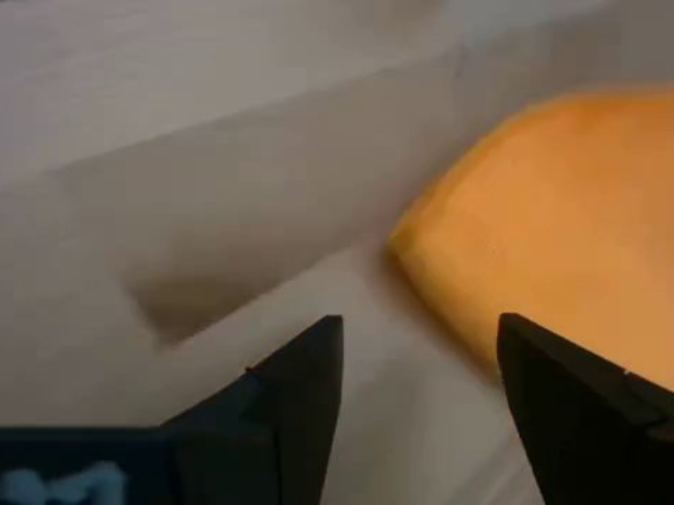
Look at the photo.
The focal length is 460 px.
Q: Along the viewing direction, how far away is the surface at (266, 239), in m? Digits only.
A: 0.116
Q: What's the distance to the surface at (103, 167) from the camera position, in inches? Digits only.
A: 4.2
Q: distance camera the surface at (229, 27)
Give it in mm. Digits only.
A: 135
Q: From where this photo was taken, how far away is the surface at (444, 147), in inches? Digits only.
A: 6.0
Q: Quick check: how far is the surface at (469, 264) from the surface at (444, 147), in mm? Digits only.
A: 44
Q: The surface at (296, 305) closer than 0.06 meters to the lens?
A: No
